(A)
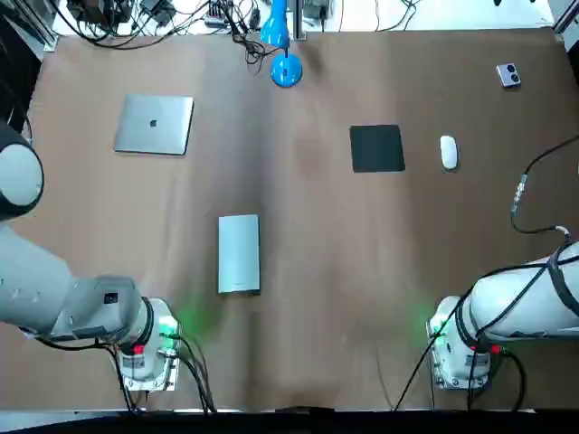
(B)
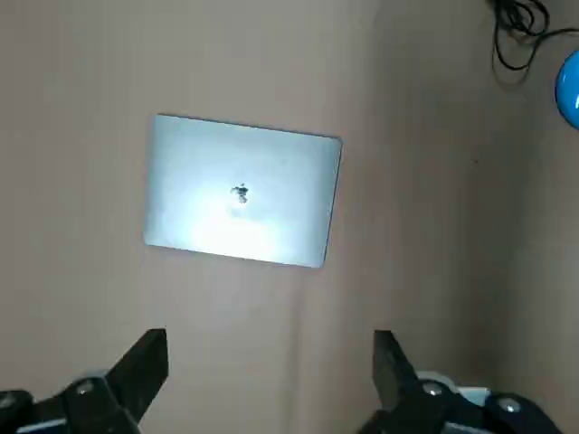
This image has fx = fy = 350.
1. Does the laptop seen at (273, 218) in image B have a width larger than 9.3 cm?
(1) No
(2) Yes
(2)
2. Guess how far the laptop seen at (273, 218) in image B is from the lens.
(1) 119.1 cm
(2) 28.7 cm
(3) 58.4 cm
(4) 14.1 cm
(3)
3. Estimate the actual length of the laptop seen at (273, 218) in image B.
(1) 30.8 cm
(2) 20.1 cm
(1)
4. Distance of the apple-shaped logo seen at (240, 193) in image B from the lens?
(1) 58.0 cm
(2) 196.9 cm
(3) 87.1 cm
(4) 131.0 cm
(1)
